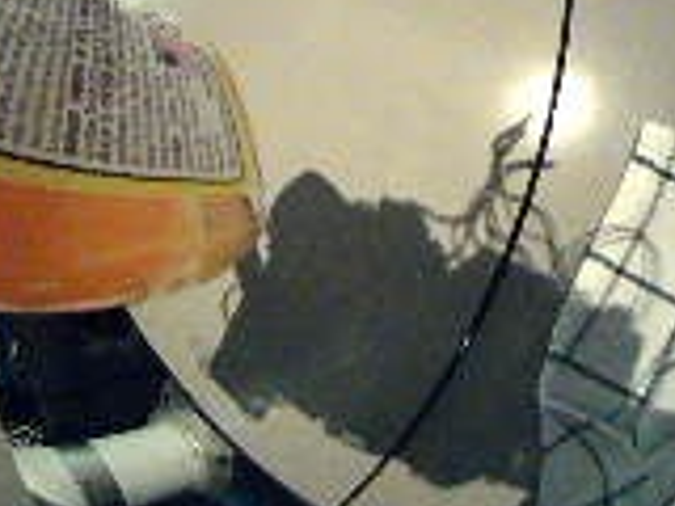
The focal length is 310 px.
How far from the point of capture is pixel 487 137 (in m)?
0.170

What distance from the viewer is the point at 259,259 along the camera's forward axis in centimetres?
25.6

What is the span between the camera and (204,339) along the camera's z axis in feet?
0.960

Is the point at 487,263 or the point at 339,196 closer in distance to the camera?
the point at 487,263

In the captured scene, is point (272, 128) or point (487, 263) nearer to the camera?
point (487, 263)

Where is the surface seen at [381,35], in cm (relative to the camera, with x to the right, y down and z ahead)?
(3.5, -15.2, 19.0)

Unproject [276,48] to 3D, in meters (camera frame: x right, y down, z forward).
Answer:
(-0.056, -0.176, 0.237)

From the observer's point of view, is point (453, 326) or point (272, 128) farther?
point (272, 128)

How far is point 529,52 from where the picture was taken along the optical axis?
14.7 centimetres

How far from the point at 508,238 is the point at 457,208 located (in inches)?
1.33

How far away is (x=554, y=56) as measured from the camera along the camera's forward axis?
0.464 feet

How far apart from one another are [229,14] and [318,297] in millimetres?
303

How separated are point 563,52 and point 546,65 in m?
0.014

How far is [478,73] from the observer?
165 mm

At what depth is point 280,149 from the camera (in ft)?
0.792

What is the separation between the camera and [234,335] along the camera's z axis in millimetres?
274

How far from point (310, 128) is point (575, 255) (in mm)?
195

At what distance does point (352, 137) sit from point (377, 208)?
0.053 m

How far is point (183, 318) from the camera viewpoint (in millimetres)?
307

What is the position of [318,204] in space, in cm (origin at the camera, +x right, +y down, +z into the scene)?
(-1.3, -3.3, 22.8)
